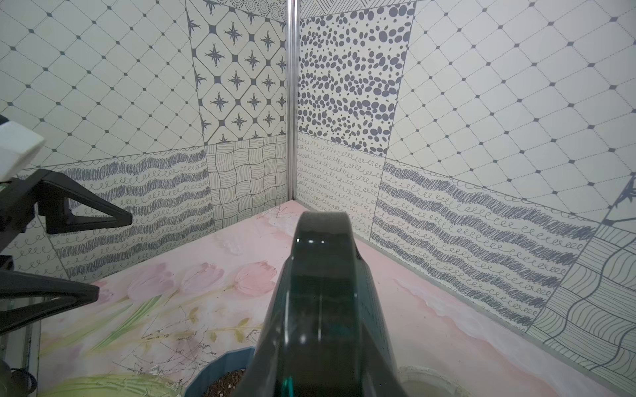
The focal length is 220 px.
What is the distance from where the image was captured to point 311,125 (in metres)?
0.81

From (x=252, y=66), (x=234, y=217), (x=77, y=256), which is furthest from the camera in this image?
(x=234, y=217)

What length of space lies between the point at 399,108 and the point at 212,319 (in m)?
0.64

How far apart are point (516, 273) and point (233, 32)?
2.945 feet

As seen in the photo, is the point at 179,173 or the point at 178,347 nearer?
the point at 178,347

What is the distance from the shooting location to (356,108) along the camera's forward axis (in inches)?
26.06

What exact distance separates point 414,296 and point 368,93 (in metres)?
0.52

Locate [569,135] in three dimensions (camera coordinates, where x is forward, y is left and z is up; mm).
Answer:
(385, -441, 94)

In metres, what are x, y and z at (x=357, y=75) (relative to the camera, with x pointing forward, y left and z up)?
(0.634, -0.121, 0.316)

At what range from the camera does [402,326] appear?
483mm

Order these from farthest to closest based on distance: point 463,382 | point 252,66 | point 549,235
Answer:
point 252,66, point 549,235, point 463,382

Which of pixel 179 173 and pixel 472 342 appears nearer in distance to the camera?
pixel 472 342

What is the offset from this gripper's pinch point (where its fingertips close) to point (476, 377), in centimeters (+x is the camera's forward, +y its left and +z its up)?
(31.1, -29.5, -26.3)

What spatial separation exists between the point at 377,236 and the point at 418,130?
329 millimetres

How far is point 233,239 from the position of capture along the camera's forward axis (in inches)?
27.57

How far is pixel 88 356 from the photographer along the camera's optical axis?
0.40 m

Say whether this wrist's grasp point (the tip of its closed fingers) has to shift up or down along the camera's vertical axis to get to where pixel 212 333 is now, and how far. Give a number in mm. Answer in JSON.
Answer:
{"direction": "down", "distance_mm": 211}

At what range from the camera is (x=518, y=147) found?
0.43 meters

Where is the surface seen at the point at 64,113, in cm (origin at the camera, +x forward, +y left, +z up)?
(44.6, 50.4, 15.0)

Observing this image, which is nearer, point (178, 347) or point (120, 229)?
point (178, 347)

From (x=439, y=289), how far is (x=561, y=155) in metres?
0.36

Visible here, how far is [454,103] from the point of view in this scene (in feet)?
1.60

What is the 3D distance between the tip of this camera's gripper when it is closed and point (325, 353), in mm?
37

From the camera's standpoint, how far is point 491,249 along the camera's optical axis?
509 millimetres

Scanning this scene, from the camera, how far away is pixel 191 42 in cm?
55.8

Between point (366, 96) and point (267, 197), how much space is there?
0.52 meters

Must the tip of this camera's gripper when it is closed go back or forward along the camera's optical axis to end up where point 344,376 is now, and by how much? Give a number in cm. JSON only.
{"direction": "back", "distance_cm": 3.6}
